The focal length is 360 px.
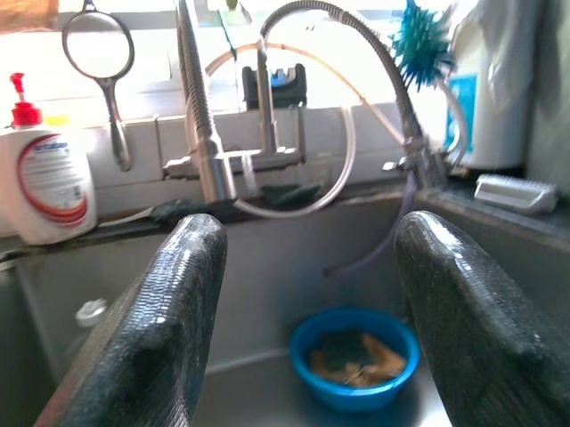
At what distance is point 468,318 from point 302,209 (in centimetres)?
40.4

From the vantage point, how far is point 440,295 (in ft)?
0.243

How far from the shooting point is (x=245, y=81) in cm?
48.3

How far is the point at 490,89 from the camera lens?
0.418 metres

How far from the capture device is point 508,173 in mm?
456

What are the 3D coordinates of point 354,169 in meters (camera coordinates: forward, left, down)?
(0.547, -0.100, -0.064)

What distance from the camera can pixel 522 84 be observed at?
0.412m

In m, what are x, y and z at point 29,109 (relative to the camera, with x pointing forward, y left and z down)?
(0.396, 0.293, -0.114)

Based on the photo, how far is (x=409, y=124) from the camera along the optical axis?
340mm

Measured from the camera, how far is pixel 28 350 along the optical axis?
0.389 metres

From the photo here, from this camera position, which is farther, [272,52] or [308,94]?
[308,94]

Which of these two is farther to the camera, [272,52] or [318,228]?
[318,228]

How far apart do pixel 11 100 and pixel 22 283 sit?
0.680 ft

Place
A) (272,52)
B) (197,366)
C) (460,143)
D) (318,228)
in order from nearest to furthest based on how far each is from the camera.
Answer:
(197,366) < (460,143) < (272,52) < (318,228)

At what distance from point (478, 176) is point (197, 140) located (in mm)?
391

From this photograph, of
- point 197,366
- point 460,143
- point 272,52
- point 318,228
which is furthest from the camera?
point 318,228

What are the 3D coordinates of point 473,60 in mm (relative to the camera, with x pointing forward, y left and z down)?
(444, -233, -190)

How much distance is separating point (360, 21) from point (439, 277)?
34.3cm

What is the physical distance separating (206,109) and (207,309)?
0.214m

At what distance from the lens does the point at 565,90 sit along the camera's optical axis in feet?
1.237

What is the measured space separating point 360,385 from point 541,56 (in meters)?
0.434

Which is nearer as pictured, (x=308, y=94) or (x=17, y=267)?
(x=17, y=267)

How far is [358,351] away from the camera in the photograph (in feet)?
1.547
